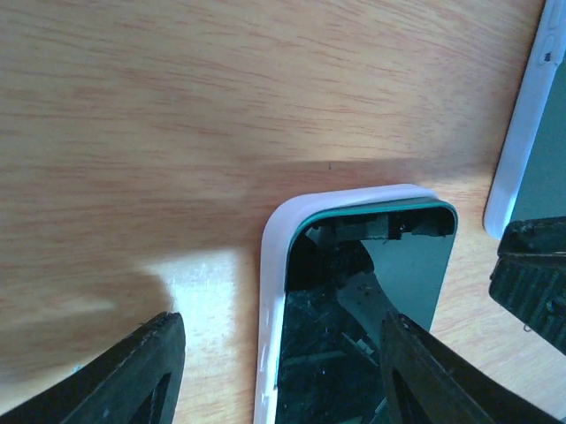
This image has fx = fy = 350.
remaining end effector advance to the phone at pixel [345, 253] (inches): 1
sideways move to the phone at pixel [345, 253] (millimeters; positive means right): +20
